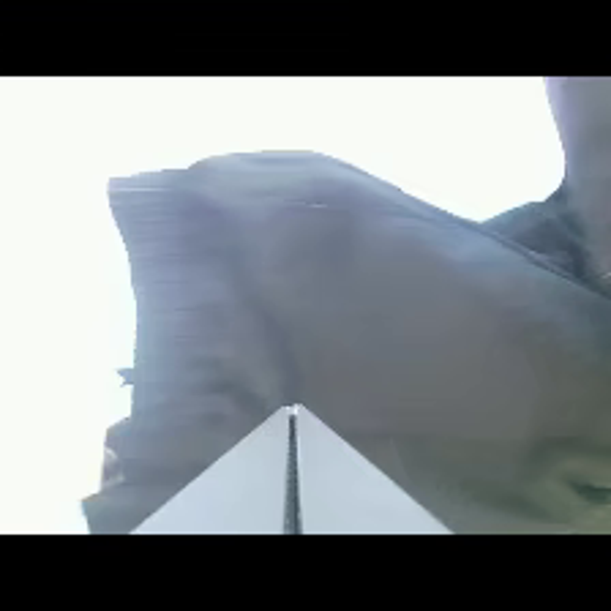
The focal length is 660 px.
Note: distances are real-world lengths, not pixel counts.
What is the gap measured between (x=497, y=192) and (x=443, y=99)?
0.216 ft

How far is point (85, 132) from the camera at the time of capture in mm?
402

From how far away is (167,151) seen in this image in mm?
397

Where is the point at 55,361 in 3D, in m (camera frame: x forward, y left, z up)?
(0.384, 0.134, -0.026)

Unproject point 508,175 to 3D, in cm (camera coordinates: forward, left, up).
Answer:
(38.2, -13.0, 8.2)

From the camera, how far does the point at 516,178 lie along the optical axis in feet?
1.251

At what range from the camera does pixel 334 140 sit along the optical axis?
0.394 m

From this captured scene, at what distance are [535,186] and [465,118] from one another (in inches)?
2.30

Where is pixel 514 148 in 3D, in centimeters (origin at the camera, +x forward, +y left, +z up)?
(38.5, -13.4, 9.9)

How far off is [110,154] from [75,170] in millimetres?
24

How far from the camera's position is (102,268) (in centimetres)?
39.0

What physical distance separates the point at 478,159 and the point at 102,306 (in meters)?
0.238

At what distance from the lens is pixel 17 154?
402mm

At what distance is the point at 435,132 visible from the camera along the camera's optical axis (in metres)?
0.391

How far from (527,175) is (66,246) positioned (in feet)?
0.904

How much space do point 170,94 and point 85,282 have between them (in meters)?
0.126

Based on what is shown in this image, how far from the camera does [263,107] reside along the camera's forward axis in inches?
15.64

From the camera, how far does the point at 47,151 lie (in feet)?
1.319
